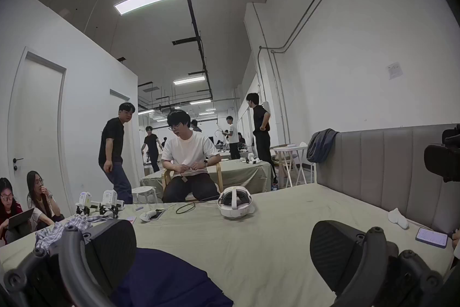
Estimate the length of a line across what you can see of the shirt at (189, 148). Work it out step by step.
Physical size ≈ 55.1 cm
Opposite edges: (161, 156), (213, 143)
Size in pixels = √((213 - 161)² + (156 - 143)²) = 54 px
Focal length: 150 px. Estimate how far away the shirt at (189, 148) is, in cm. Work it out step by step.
Depth = focal length · physical size / size in pixels = 150 · 55.1 / 54 = 153.1 cm
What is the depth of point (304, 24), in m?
2.239
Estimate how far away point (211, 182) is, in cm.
141.5
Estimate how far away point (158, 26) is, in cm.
388.6
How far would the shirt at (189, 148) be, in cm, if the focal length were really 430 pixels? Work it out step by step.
Depth = focal length · physical size / size in pixels = 430 · 55.1 / 54 = 438.8 cm
